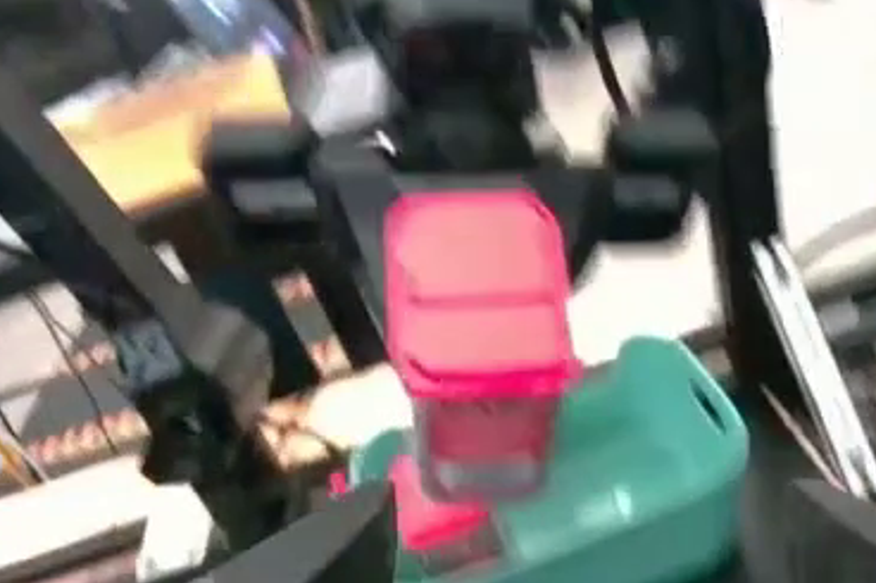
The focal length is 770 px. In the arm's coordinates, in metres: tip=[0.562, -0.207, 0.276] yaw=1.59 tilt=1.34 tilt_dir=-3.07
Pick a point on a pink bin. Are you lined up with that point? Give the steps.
Pink bin: pixel (477, 272)
Where the gripper would land if it went straight down: below the picture
Error right in the picture ~ -0.026 m
Error up in the picture ~ 0.113 m
Picture right, in the arm's axes = (cos(yaw), sin(yaw)) = (cos(1.59), sin(1.59)) = (-0.019, 1.000)
Picture up, in the arm's axes = (-sin(yaw), cos(yaw)) = (-1.000, -0.019)
Move = error right * picture right + error up * picture up = -0.026 * (-0.019, 1.000) + 0.113 * (-1.000, -0.019) = (-0.113, -0.028) m
Goal = tip + move = (0.562, -0.207) + (-0.113, -0.028) = (0.449, -0.235) m
Length of the move = sqrt((-0.113)**2 + (-0.028)**2) = 0.116 m
Lined up (within 0.02 m)? 0.116 >= 0.02, so no
